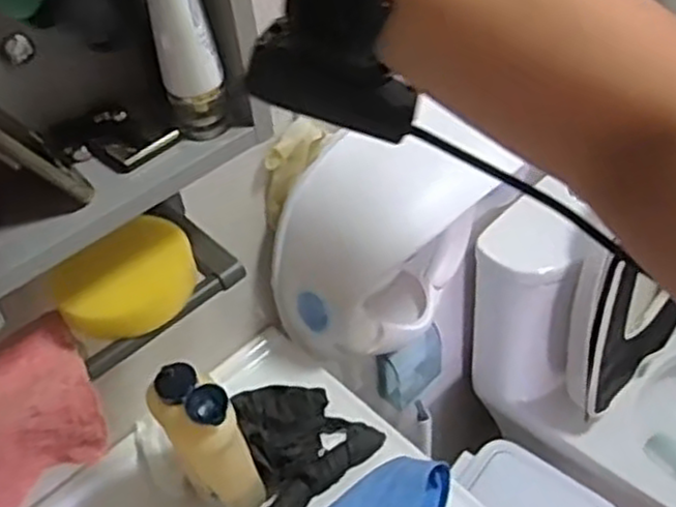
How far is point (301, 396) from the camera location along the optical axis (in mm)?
800

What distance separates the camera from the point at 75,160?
1.643ft

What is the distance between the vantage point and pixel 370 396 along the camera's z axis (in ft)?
4.014

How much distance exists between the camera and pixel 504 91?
0.810ft

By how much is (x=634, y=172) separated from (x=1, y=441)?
0.433m

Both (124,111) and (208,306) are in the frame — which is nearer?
(124,111)

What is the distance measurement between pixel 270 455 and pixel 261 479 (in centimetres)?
2.3

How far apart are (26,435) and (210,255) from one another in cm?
17.4

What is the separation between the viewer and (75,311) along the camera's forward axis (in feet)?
1.759

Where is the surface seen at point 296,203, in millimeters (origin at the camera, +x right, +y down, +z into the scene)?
(-40, -51, 746)

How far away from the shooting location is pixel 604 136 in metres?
0.237

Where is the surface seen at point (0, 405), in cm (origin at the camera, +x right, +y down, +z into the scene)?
(-21.9, 9.8, 51.3)

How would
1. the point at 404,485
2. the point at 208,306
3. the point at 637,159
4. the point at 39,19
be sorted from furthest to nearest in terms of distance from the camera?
1. the point at 208,306
2. the point at 404,485
3. the point at 39,19
4. the point at 637,159

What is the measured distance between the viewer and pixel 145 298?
558 mm

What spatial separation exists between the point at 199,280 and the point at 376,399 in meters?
0.676

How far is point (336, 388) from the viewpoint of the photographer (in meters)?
0.813

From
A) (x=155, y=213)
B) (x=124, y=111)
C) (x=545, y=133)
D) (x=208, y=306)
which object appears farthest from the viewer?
(x=208, y=306)

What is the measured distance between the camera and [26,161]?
428 mm

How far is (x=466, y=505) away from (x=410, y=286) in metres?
0.366

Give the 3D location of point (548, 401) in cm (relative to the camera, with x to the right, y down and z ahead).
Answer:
(36.3, 25.5, 127.5)

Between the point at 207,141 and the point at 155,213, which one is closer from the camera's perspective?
the point at 207,141

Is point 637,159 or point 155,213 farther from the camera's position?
point 155,213

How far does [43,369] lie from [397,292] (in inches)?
22.60
